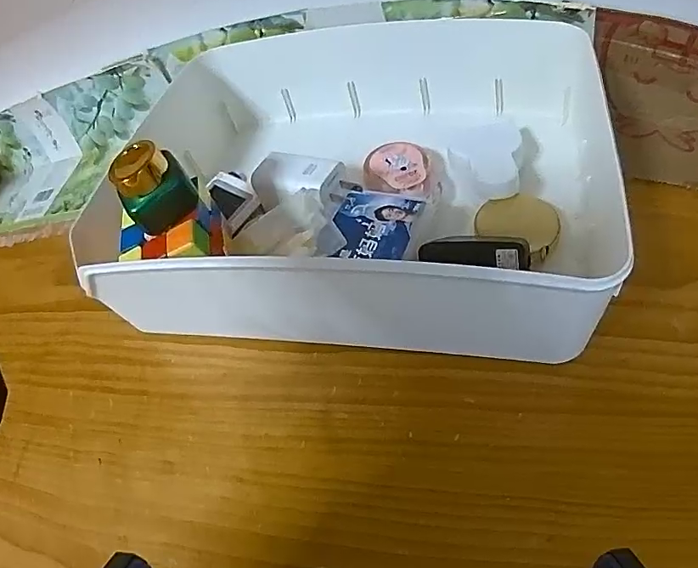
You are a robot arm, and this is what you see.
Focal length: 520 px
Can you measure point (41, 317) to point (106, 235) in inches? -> The Euclidean distance from point (41, 317) to point (106, 235) measures 5.3 inches.
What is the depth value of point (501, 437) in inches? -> Point (501, 437) has a depth from the camera of 9.9 inches.
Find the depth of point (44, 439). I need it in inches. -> The distance from the camera to point (44, 439) is 12.6 inches.
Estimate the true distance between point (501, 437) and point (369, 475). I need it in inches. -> Point (501, 437) and point (369, 475) sit about 2.8 inches from each other.
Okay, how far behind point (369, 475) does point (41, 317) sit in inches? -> From the camera, point (41, 317) is more distant than point (369, 475) by 5.6 inches.
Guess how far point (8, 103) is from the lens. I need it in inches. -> The estimated depth of point (8, 103) from the camera is 19.2 inches.
